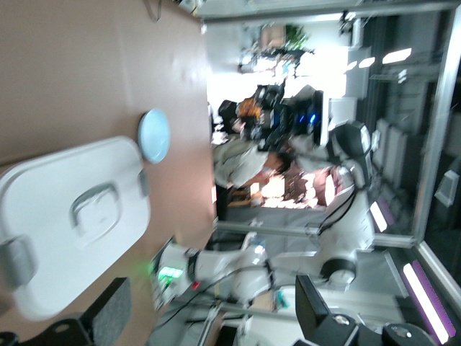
In this image, is the box at (x=73, y=217) less than 70 centimetres from the tips of the fingers? Write 1 for yes and 0 for no.
1
